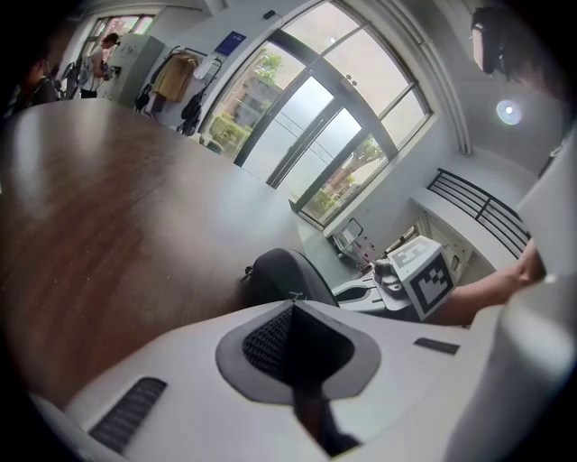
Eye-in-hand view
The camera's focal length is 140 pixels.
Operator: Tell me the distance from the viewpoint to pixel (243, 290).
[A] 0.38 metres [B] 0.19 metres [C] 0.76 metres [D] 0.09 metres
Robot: B
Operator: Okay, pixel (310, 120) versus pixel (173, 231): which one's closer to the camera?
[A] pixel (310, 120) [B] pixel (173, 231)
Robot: B
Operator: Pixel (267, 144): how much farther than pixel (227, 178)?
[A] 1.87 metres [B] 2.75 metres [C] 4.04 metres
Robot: A
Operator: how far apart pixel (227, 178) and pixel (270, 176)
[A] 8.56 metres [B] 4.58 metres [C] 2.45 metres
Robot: C
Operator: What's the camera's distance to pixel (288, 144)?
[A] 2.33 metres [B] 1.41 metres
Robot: A
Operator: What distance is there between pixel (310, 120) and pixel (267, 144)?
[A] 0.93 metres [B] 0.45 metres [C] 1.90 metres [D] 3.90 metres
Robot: A
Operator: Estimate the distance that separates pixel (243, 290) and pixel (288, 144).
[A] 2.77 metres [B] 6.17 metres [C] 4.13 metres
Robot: A
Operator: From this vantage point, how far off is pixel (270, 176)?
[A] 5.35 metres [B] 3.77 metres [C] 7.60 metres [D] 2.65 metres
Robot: D
